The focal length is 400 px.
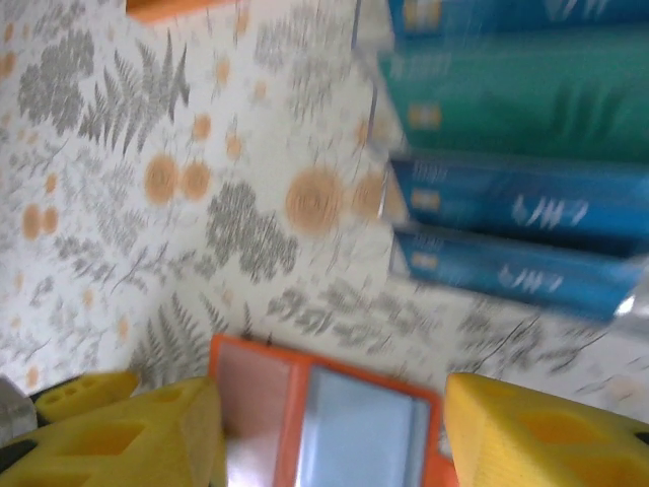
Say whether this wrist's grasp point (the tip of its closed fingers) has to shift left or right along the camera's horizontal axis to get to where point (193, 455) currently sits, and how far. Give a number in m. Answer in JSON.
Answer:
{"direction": "left", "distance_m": 0.028}

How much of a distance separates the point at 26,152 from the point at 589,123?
526mm

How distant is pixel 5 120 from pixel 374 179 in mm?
488

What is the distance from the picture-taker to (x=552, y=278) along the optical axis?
0.15m

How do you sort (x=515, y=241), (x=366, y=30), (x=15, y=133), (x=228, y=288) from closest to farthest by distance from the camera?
(x=515, y=241) < (x=366, y=30) < (x=228, y=288) < (x=15, y=133)

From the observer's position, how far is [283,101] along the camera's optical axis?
256mm

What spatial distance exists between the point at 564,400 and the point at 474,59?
3.43 inches

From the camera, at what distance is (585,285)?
141mm

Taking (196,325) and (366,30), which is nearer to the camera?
(366,30)

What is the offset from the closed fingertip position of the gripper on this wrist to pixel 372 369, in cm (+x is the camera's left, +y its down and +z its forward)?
(-2.4, 3.4, 12.5)

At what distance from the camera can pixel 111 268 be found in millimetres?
346

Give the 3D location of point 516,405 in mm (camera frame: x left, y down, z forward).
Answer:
(-35, 30, 73)

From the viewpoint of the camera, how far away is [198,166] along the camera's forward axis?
0.29 meters

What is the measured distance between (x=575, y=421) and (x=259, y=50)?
0.895ft

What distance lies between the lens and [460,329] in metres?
0.20

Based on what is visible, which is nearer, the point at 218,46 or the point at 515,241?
the point at 515,241

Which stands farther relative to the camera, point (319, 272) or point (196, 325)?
point (196, 325)

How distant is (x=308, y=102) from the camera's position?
0.807 ft

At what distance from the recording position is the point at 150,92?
32.6 cm

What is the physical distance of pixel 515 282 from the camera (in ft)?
0.53

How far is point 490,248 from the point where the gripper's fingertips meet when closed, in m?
0.09

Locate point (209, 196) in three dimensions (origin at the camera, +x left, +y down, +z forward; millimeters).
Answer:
(86, -34, 287)

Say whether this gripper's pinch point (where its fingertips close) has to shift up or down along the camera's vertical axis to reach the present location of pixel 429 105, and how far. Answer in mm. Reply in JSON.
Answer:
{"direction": "up", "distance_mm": 81}

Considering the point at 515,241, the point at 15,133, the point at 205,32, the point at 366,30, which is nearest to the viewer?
the point at 515,241

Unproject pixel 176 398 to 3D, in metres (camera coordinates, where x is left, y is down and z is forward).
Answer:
(0.030, 0.031, 0.079)

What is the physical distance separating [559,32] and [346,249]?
14.8 centimetres

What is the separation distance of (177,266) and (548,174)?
0.26m
